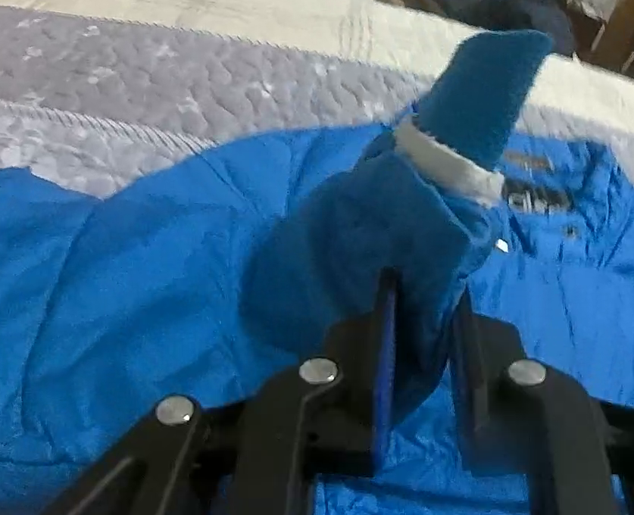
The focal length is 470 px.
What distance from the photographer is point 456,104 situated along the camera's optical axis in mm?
93

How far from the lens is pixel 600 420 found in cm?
6.3

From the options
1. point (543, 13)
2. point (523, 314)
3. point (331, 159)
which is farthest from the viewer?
point (543, 13)

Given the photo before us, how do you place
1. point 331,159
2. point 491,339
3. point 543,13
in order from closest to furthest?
point 491,339
point 331,159
point 543,13

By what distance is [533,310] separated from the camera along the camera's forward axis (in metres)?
0.226

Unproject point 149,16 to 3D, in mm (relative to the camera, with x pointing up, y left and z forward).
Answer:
(221, 176, 392)

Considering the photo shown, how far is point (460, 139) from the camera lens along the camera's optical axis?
0.093 m

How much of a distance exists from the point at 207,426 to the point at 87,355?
105 millimetres

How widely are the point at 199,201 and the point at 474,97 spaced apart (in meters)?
0.174

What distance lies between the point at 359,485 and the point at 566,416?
0.415 feet

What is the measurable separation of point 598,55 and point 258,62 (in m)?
2.657

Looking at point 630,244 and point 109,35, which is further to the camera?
point 109,35

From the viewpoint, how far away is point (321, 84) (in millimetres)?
354

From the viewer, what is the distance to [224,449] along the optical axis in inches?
2.85

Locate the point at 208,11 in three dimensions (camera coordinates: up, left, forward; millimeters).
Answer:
(238, 120, 416)

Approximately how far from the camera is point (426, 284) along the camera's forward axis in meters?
0.100

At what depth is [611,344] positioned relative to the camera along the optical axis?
22.0cm

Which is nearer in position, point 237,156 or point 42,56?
point 237,156

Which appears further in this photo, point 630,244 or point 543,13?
point 543,13

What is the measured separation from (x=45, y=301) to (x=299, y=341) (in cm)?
10.4

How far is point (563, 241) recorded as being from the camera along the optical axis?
26.5 centimetres

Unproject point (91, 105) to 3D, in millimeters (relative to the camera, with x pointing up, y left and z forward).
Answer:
(97, 166, 293)

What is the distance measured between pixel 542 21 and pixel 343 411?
0.693 meters
